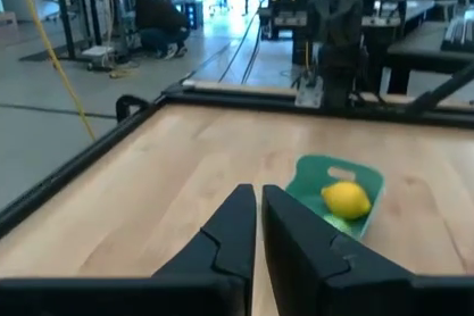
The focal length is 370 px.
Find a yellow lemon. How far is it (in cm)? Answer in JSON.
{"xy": [346, 199], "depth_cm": 40.7}
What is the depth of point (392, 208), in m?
0.448
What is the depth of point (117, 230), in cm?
41.7
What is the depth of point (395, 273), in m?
0.058
